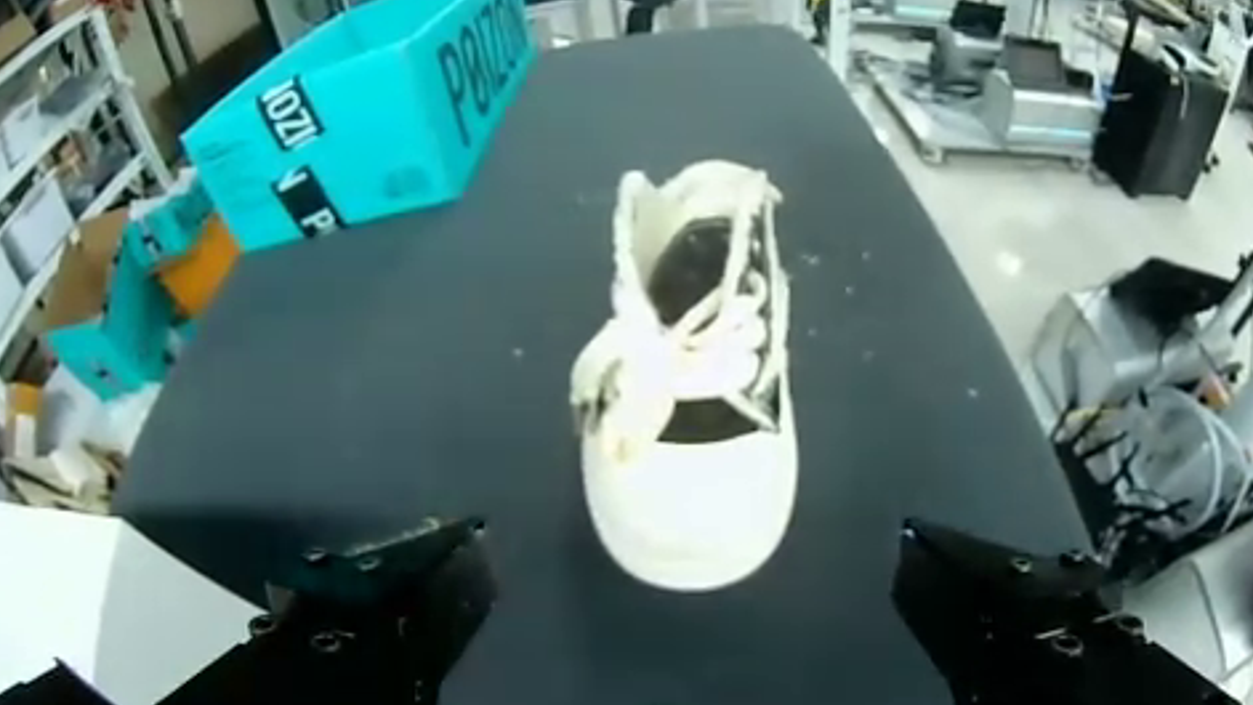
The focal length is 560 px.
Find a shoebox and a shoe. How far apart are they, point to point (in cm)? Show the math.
Shoebox: pixel (371, 121), depth ≈ 38.4 cm
Shoe: pixel (679, 387), depth ≈ 22.4 cm
Difference in the image plane ≈ 33.3 cm
Depth difference = 38.4 − 22.4 = 16.0 cm
Straight-line distance = √(difference in the image plane² + depth difference²) = √(33.3² + 16.0²) = 36.9 cm
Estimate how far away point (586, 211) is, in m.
0.43
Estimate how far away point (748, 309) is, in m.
0.23
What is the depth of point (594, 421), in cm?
23.6
